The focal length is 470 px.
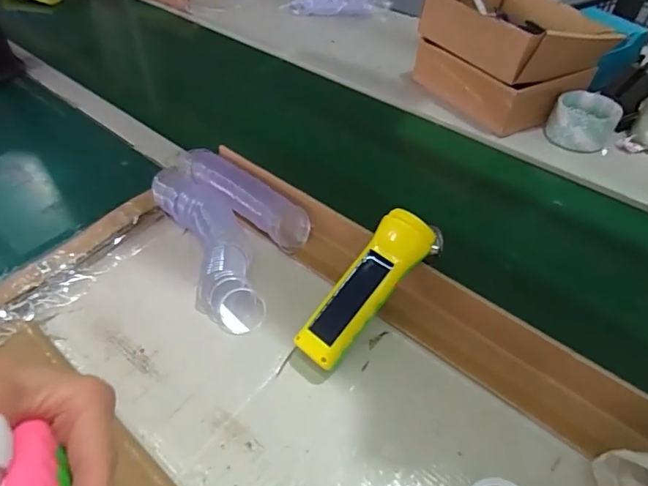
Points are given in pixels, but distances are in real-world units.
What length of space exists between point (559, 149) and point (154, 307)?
23.57 inches

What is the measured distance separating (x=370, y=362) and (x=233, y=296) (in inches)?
5.91

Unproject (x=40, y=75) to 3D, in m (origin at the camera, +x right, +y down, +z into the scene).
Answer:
(-0.504, -0.296, 0.805)

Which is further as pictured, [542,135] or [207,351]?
[542,135]

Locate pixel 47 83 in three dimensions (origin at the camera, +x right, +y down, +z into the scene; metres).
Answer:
(-0.479, -0.274, 0.786)

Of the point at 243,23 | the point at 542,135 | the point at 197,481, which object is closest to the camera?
the point at 197,481

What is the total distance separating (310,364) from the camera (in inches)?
16.84

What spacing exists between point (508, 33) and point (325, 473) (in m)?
0.58

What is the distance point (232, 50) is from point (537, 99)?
59.7 centimetres

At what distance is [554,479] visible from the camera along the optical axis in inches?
14.59

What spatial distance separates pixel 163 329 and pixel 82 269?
123mm

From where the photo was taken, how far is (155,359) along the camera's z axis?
0.43 meters

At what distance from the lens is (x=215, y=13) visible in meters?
1.03

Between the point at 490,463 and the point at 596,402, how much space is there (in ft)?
0.33

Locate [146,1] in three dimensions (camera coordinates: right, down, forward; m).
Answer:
(-0.415, -0.559, 1.069)

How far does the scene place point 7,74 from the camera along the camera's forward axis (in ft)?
2.62

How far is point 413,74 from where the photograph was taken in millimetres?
815

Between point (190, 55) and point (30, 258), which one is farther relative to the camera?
point (190, 55)

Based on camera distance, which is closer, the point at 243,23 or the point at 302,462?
the point at 302,462

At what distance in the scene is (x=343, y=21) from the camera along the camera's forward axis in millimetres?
1021

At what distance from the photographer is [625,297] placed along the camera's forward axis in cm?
52.5

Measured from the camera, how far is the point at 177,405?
40.4 centimetres

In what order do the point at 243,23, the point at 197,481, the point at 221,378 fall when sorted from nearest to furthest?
the point at 197,481 → the point at 221,378 → the point at 243,23
